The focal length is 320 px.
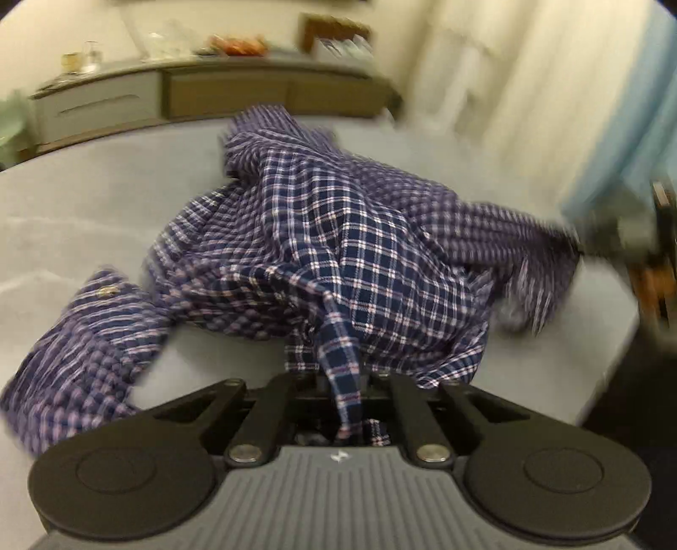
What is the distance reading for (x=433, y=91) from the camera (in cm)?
148.5

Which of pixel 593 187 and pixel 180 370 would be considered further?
pixel 593 187

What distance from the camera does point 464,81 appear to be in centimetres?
139.6

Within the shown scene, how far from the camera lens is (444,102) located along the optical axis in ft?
4.878

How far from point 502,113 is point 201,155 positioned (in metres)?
1.722

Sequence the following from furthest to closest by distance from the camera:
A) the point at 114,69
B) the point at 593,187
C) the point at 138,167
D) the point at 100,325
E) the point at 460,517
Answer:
1. the point at 593,187
2. the point at 114,69
3. the point at 138,167
4. the point at 100,325
5. the point at 460,517

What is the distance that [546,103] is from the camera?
115.8cm

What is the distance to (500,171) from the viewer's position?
0.672 meters

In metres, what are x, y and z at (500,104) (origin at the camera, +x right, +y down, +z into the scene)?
(0.925, -1.050, 1.393)

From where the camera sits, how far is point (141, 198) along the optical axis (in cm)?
31.2

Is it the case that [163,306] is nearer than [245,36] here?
Yes

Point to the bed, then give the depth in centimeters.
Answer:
[84,203], 28.5 centimeters

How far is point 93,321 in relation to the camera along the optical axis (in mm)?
189

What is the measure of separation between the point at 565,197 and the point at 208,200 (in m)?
1.703

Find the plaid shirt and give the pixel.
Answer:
[339, 237]

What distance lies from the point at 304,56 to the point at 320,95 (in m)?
0.264

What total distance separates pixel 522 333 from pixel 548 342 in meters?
0.043

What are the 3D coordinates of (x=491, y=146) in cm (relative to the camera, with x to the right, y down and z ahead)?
(90.9, -84.5, 157.5)

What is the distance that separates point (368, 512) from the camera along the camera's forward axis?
4.7 cm
